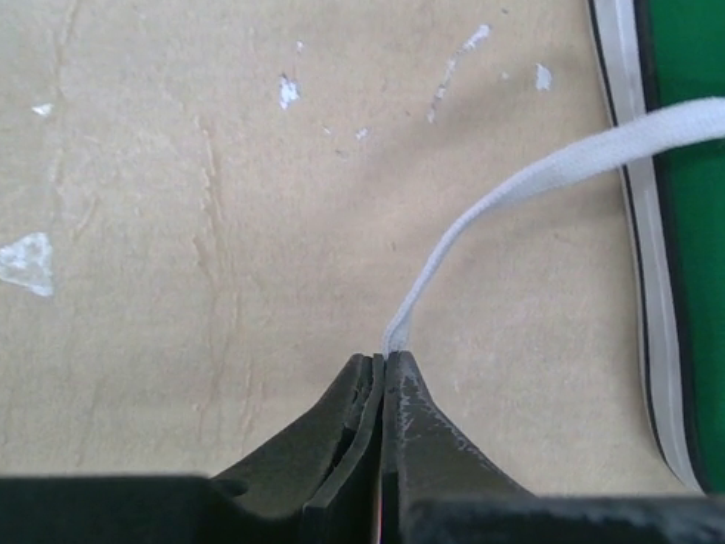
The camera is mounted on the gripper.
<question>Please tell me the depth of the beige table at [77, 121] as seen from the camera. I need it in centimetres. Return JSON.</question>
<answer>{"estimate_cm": 17.3}</answer>
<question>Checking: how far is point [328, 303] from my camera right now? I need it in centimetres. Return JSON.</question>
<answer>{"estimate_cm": 18.4}</answer>
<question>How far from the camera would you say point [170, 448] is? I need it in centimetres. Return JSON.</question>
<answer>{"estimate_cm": 19.1}</answer>
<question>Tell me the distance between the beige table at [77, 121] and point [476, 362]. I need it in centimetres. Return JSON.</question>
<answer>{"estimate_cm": 12.9}</answer>
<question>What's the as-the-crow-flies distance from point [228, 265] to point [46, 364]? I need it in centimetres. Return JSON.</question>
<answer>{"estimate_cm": 5.8}</answer>
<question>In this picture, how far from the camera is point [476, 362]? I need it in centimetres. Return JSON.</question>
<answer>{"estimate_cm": 18.8}</answer>
